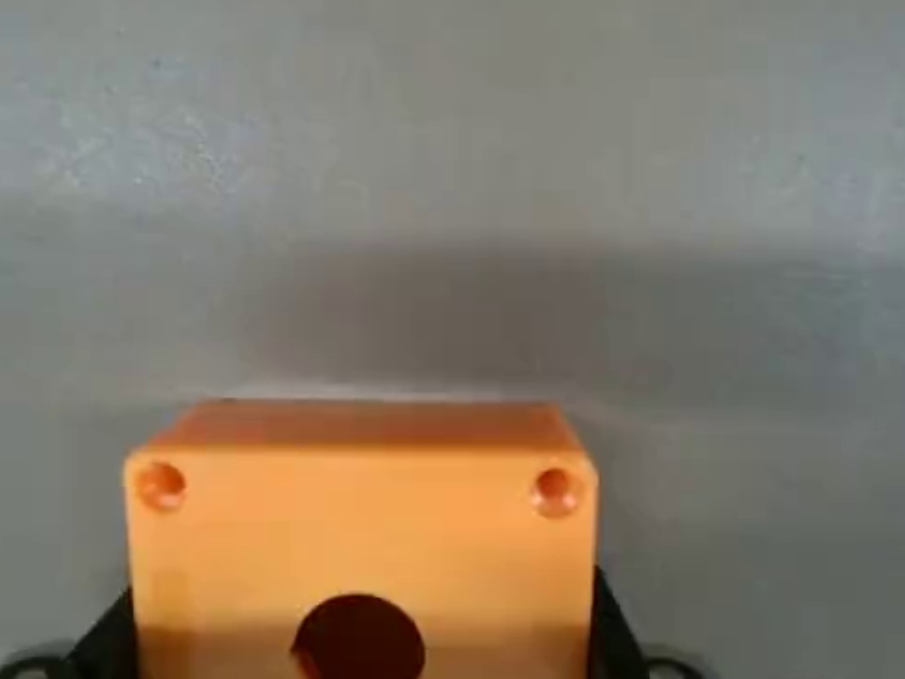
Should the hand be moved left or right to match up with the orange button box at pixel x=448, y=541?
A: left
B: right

B

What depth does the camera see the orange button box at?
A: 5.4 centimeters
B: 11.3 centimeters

B

